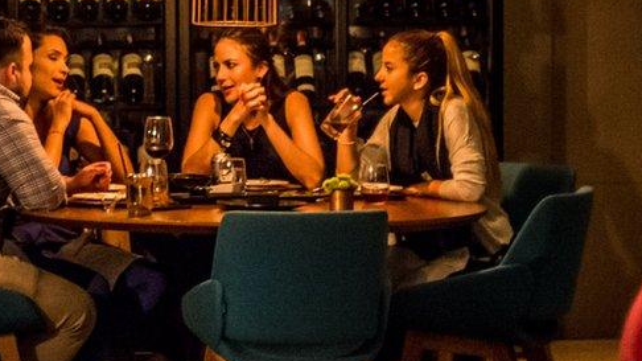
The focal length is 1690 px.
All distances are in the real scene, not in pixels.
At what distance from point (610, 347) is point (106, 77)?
7.97 feet

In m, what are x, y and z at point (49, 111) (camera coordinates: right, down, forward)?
(-0.99, -0.25, 6.15)

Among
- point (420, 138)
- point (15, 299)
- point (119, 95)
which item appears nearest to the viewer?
point (15, 299)

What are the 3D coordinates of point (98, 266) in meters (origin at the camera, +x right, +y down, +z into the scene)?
(-0.71, 0.27, 5.39)

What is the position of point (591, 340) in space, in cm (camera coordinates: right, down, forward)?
(117, 69, 745)

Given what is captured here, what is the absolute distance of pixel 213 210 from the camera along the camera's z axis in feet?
16.2

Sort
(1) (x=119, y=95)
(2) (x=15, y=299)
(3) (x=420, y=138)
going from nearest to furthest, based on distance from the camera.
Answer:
1. (2) (x=15, y=299)
2. (3) (x=420, y=138)
3. (1) (x=119, y=95)

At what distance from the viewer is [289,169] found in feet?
20.0

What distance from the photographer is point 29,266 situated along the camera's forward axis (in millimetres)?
5050

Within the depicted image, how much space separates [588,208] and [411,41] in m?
1.05

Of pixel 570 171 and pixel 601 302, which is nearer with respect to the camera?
pixel 570 171

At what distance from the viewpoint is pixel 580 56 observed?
7.36m

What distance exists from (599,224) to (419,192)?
2.12m

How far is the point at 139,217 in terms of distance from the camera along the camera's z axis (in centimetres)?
473

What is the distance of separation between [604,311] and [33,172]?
11.0 ft

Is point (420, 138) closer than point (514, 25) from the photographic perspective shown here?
Yes

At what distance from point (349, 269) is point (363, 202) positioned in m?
0.89

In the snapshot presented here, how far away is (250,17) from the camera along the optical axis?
7396 millimetres

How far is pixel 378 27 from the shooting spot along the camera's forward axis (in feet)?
24.0

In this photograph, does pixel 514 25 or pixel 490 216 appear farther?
pixel 514 25

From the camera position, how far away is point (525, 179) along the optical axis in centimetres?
582

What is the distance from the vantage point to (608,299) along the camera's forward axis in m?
7.49

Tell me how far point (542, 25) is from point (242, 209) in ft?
9.09
